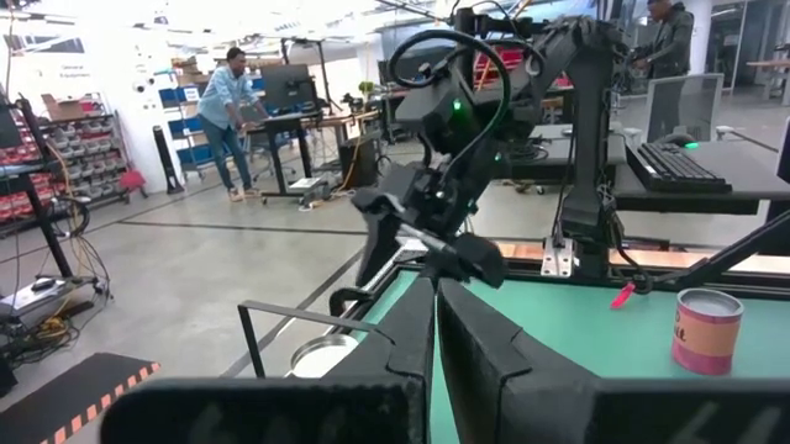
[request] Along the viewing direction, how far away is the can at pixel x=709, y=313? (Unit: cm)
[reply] 48 cm
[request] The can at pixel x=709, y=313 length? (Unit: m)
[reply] 0.10 m
